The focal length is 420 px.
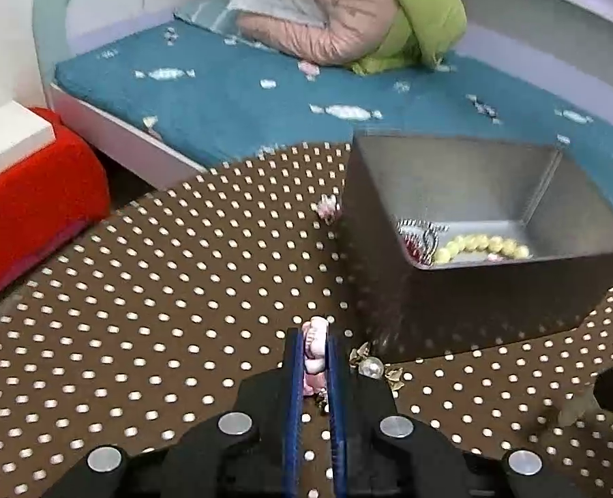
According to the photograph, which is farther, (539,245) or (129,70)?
(129,70)

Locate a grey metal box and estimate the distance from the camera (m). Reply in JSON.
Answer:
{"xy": [512, 291], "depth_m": 0.164}

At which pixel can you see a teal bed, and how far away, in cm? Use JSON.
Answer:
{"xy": [246, 100], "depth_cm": 95.1}

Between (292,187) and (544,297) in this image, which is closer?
(544,297)

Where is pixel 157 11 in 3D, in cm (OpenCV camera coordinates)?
(-54.1, -84.6, 125.8)

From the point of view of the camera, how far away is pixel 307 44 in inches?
44.25

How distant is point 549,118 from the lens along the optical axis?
1.117m

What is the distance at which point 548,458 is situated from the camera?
0.509ft

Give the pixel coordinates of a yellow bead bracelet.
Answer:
[478,248]

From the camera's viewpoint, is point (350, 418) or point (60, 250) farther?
point (60, 250)

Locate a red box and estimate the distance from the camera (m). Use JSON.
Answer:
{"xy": [14, 209], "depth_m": 0.850}

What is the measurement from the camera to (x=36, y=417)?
0.481ft

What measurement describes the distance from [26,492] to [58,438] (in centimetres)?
3.0

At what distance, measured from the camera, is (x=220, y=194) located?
26.5 cm

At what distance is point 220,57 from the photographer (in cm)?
113.0

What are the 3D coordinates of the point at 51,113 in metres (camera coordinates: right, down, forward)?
(-0.791, -0.412, 1.070)

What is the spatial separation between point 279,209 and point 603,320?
0.223 metres

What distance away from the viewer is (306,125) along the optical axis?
0.894 meters

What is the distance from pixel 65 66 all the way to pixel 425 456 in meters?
1.362

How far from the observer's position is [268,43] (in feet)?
3.932

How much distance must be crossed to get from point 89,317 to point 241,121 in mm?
760
